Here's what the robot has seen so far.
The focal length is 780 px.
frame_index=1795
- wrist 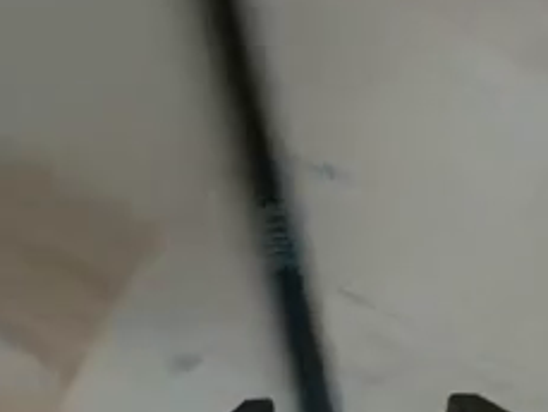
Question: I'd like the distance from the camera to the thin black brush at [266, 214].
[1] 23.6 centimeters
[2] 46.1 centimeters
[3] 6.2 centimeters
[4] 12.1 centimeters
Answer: 4

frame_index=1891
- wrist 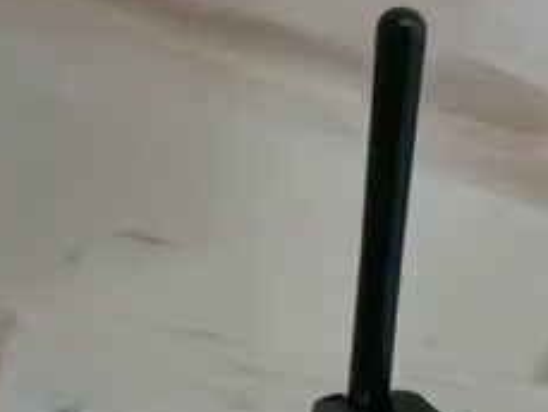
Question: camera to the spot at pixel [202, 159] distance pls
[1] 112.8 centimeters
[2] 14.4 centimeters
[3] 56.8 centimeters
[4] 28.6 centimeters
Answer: 2

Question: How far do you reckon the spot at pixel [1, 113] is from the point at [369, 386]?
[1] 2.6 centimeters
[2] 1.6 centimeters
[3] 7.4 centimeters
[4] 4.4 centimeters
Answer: 3

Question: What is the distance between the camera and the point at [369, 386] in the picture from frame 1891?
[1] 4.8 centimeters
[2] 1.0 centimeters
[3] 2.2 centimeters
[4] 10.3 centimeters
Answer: 4

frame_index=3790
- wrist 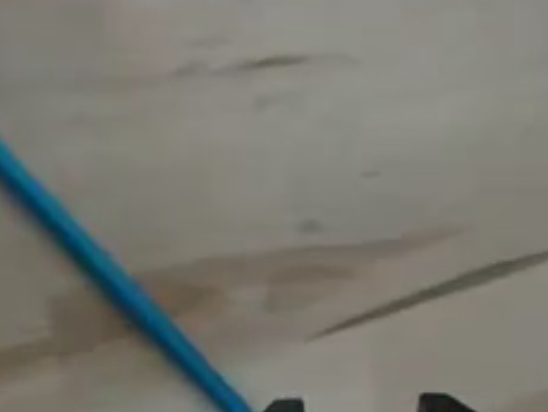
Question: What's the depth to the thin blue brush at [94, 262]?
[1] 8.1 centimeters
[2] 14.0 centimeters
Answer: 2

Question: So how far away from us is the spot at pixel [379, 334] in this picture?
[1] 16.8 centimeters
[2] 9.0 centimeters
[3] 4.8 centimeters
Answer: 1

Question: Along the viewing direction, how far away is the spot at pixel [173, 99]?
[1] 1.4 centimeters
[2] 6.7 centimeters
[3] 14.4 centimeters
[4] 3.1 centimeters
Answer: 3

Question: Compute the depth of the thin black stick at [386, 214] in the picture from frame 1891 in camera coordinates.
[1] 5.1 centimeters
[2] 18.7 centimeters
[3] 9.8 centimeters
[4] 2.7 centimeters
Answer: 3

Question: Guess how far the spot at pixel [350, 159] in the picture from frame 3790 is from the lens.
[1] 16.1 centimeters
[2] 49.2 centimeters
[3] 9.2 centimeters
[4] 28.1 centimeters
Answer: 1

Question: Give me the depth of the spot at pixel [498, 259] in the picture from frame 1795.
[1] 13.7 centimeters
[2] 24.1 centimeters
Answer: 1

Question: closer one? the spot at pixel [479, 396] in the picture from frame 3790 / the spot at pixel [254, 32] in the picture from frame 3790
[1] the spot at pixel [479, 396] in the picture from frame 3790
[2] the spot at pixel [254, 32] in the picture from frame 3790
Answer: 2

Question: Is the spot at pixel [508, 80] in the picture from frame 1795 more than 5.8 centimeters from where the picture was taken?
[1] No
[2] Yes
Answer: 2

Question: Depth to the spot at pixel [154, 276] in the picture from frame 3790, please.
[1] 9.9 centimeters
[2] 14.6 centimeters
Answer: 2

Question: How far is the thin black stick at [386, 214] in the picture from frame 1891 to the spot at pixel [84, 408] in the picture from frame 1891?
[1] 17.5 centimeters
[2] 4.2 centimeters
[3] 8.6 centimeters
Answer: 3

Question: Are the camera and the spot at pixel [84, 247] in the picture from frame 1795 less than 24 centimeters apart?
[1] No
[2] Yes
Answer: 2

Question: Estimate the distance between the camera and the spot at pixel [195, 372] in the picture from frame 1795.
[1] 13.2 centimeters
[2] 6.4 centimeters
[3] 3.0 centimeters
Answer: 1

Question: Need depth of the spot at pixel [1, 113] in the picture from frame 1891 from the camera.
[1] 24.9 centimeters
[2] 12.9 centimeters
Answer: 2

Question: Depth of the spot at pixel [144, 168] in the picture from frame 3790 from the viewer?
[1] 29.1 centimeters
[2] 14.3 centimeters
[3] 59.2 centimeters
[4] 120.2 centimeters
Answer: 2

